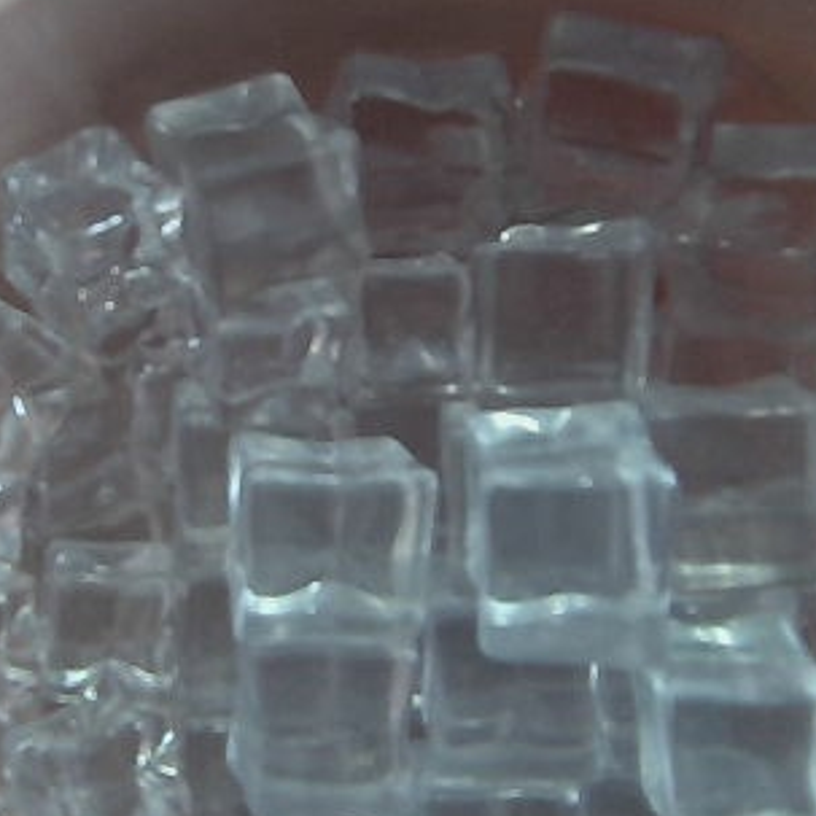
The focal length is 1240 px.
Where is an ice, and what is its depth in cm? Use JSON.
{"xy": [424, 117], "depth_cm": 16.7}
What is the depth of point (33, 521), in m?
0.17
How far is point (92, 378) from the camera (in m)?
0.17
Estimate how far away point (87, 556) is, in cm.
17.3
